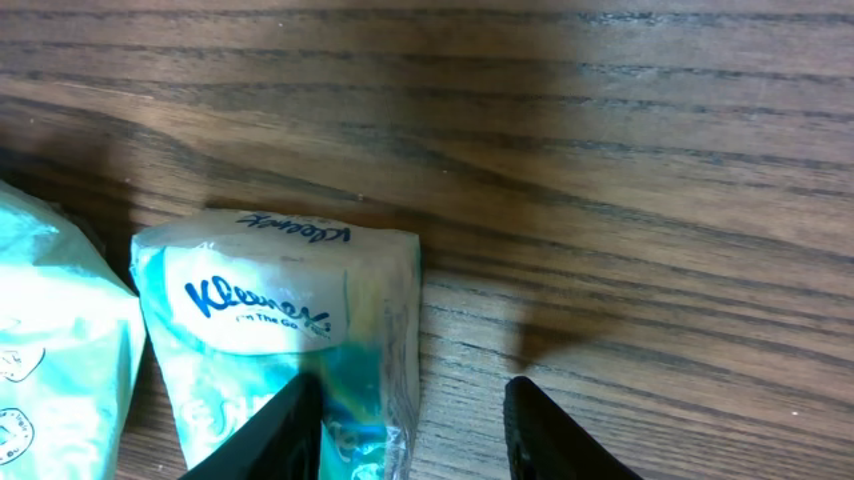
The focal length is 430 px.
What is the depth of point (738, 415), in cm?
9.8
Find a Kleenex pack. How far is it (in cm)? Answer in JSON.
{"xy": [280, 294], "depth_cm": 7.8}
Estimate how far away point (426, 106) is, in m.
0.086
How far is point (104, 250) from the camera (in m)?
0.111
